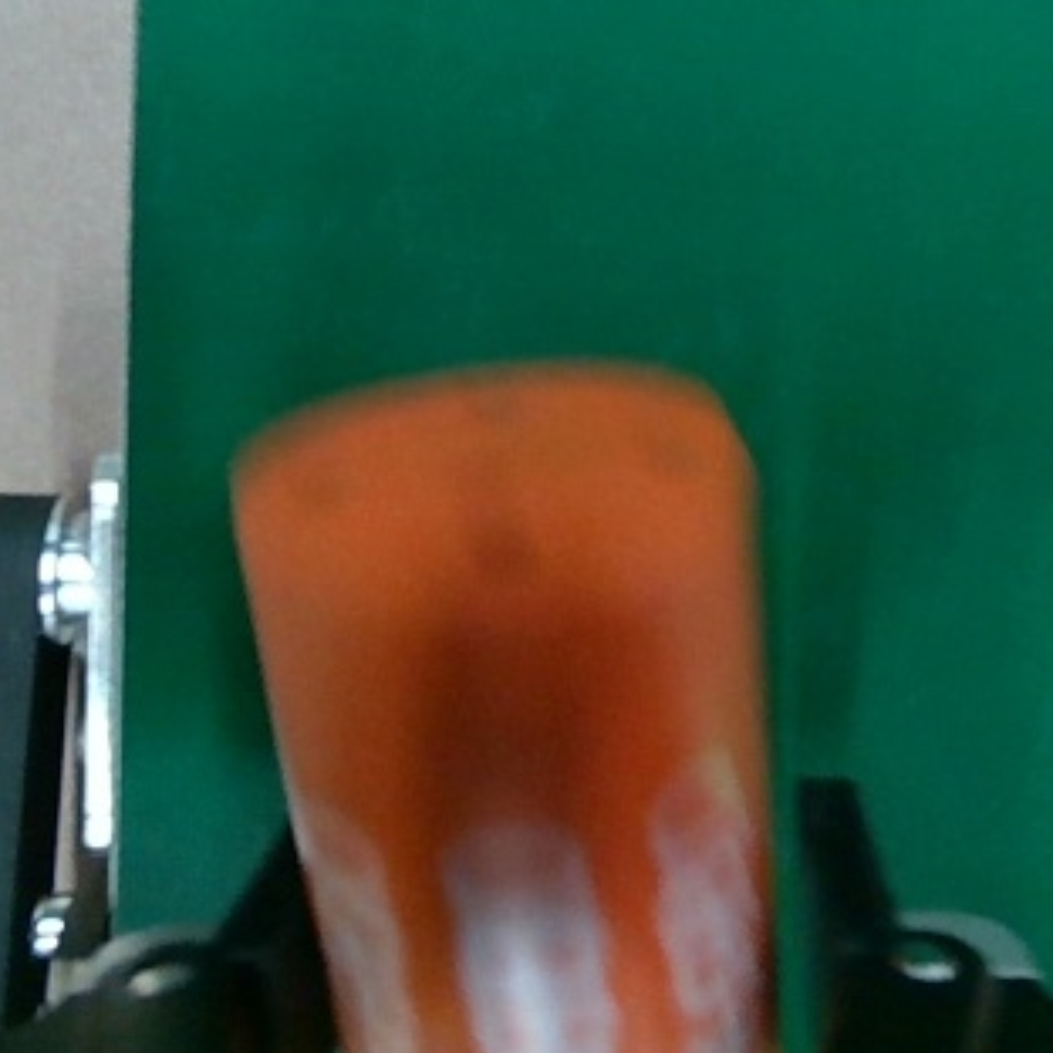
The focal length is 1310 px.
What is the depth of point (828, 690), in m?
0.165
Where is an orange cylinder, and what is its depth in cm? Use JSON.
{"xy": [497, 558], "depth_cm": 11.0}
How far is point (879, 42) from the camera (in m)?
0.153
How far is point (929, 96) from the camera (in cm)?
15.5
